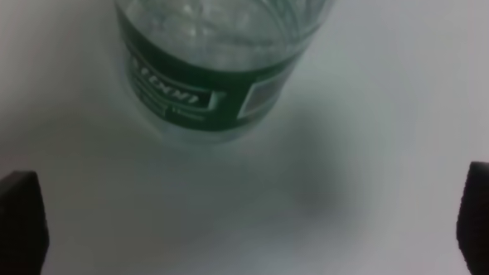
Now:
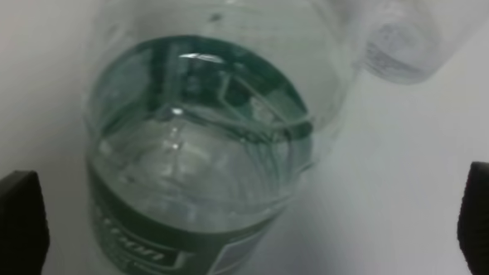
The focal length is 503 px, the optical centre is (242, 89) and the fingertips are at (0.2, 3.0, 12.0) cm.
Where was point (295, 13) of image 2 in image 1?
out of view
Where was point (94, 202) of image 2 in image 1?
[130, 54]
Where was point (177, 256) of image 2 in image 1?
[210, 97]
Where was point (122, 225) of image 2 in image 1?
[158, 72]
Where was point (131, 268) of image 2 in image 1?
[170, 115]
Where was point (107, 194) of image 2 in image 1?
[141, 43]
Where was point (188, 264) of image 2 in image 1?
[221, 105]
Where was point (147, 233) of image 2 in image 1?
[181, 77]
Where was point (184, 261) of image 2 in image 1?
[217, 102]
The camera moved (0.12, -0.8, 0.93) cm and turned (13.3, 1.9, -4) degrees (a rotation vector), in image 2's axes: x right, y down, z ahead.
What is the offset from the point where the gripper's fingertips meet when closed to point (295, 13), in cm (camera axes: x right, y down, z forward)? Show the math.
Match in image 1: out of view, so can't triangulate
Estimated depth: about 27.4 cm
Right of the camera = (x - centre x) * depth / focal length = (295 - 242) * 27.4 / 503 = 2.9 cm
Down from the camera = (y - centre y) * depth / focal length = (13 - 89) * 27.4 / 503 = -4.1 cm
Offset = (right, down, depth) - fingertips = (2.9, -4.1, 27.4) - (0.2, 3.0, 12.0) = (2.7, -7.1, 15.4) cm
Between the fingers? no
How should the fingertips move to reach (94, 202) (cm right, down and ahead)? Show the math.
Match in image 1: (130, 54)
Lens distortion: small
Without the rotation = (130, 54) rotated by (-13.3, -1.9, 4) degrees = (110, 163)
Parallax in y = 163 - 202 = -39 px
Pixels from centre = 163 - 89 = 74 px
Depth = (focal length * move down - pixels from centre * move ahead) / parallax = (503 * (-0.8) - 74 * 0.93) / (-39) = (-402.4 - 68.82) / (-39) = -471.22 / (-39) = 12.1 cm
Right of the camera = (x - centre x) * depth / focal length = (94 - 242) * 12.1 / 503 = -3.6 cm
Down from the camera = (y - centre y) * depth / focal length = (202 - 89) * 12.1 / 503 = 2.7 cm
Offset = (right, down, depth) - fingertips = (-3.6, 2.7, 12.1) - (0.2, 3.0, 12.0) = (-3.8, -0.3, 0.1) cm
Between the fingers? maybe
